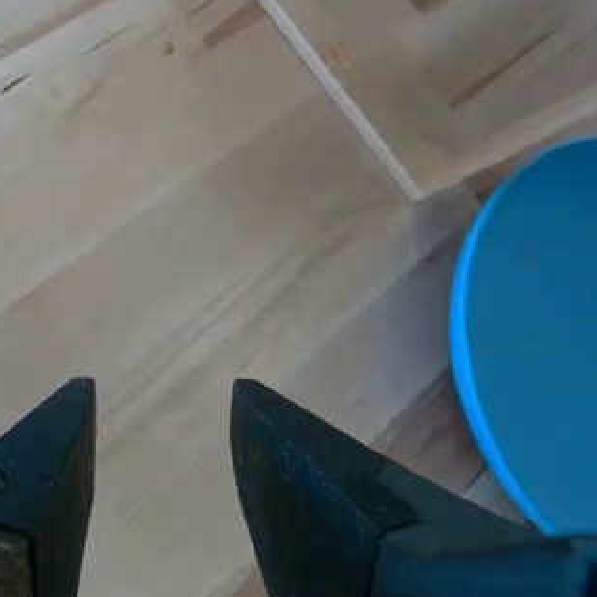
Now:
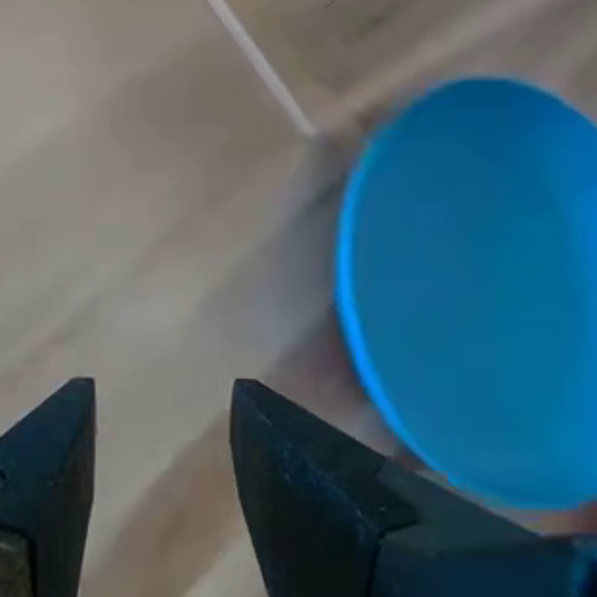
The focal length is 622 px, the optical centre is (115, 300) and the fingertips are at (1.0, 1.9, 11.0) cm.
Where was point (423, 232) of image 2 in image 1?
[543, 294]
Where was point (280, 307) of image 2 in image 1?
[390, 370]
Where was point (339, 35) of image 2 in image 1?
[444, 99]
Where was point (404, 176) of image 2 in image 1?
[520, 239]
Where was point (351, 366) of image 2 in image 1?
[464, 424]
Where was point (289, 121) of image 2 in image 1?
[395, 184]
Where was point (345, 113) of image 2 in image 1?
[453, 177]
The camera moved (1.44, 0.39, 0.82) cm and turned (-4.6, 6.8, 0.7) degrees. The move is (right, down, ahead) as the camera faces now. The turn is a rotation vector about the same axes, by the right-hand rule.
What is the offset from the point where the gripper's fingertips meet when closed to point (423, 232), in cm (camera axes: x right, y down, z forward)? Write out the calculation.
In image 1: (543, 294)
Lens distortion: small, but the shift is too small to rely on once the turn is undone
Estimated depth ≈ 29.6 cm
Right of the camera ≈ 14.8 cm
Down from the camera ≈ -3.3 cm
Offset = (right, down, depth) - fingertips = (14.8, -3.3, 29.6) - (1.0, 1.9, 11.0) = (13.8, -5.2, 18.6) cm
Would closing now pinch that exact spot? no
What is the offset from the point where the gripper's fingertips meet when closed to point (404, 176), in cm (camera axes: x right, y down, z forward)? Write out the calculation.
In image 1: (520, 239)
Lens distortion: small, but the shift is too small to rely on once the turn is undone
Estimated depth ≈ 28.9 cm
Right of the camera ≈ 13.6 cm
Down from the camera ≈ -5.8 cm
Offset = (right, down, depth) - fingertips = (13.6, -5.8, 28.9) - (1.0, 1.9, 11.0) = (12.6, -7.7, 17.9) cm
Would closing now pinch that exact spot? no
